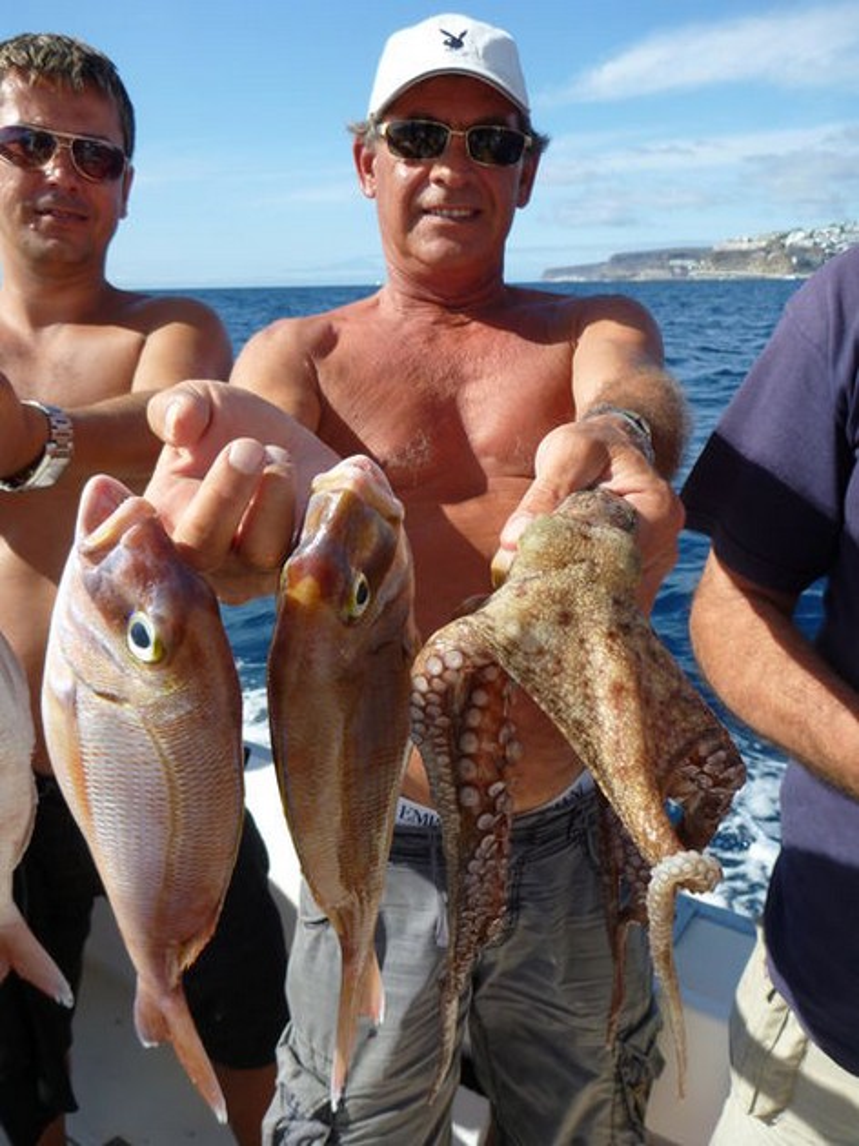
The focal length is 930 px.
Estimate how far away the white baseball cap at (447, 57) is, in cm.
90.5
